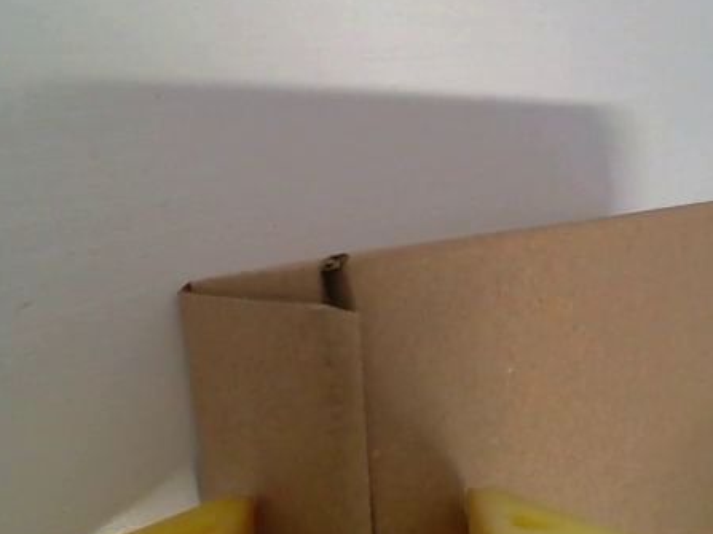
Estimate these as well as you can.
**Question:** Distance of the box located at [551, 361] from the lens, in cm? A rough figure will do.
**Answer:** 11 centimeters

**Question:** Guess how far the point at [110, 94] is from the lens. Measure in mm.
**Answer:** 97 millimeters

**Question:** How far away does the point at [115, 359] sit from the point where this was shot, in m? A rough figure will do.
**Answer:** 0.10 meters

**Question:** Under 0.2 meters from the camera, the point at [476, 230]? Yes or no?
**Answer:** Yes

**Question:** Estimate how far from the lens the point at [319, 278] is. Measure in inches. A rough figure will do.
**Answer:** 3 inches

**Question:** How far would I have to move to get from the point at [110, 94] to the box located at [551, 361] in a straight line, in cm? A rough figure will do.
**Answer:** 8 centimeters

